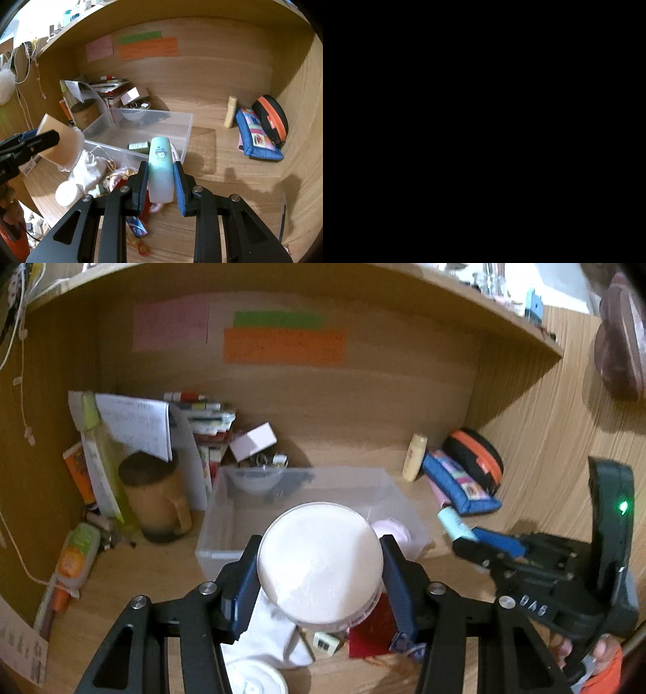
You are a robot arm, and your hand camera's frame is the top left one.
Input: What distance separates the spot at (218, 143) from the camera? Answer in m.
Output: The camera is 0.312 metres from the spot at (218, 143).
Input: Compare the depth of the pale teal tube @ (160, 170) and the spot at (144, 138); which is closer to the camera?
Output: The pale teal tube @ (160, 170), it seems.
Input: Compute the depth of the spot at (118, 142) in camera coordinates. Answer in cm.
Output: 35.3 centimetres, roughly.
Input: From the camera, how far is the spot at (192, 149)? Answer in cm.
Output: The camera is 30.5 centimetres from the spot at (192, 149).
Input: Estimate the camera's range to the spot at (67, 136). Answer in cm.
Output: 12.2 centimetres.
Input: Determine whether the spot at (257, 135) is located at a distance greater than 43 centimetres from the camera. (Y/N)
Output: N.
